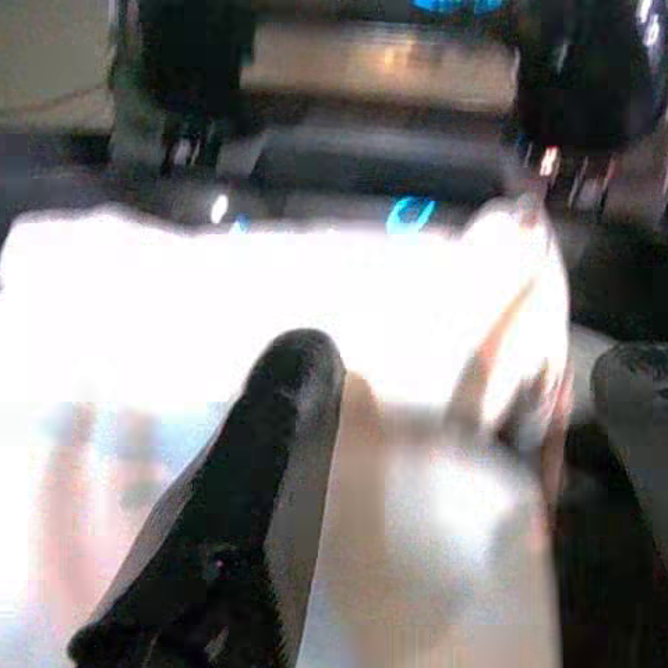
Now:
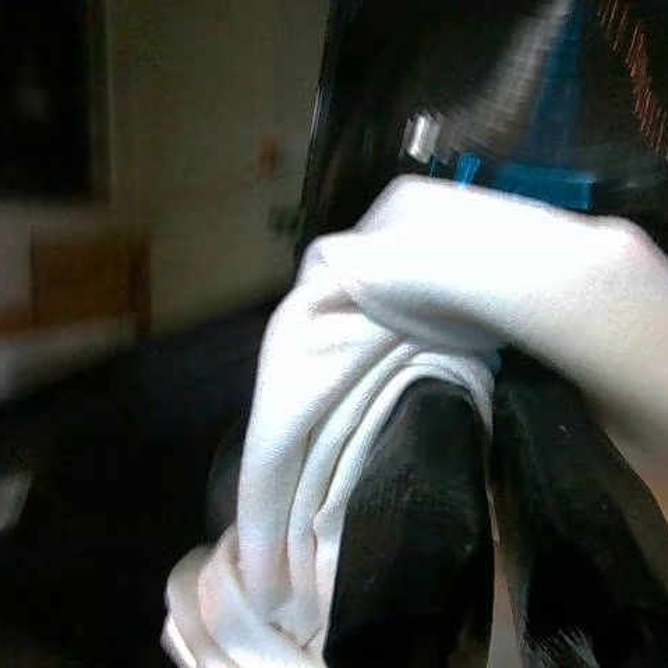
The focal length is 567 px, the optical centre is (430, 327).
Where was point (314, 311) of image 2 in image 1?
moved
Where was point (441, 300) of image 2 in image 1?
moved
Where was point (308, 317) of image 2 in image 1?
moved
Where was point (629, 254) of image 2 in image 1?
moved
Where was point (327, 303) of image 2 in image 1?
moved
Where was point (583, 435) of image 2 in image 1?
on the gripper
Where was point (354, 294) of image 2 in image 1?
moved
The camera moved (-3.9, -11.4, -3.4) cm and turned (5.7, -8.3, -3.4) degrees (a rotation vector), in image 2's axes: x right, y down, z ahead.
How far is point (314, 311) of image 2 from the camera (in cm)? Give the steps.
Match in image 1: it moved, so can't triangulate
Depth by eye ≈ 8.5 cm
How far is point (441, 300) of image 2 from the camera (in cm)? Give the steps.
Match in image 1: it moved, so can't triangulate
Depth by eye ≈ 7.7 cm
